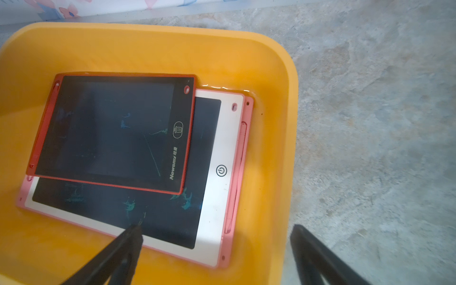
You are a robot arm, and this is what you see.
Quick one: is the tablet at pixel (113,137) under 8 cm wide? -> No
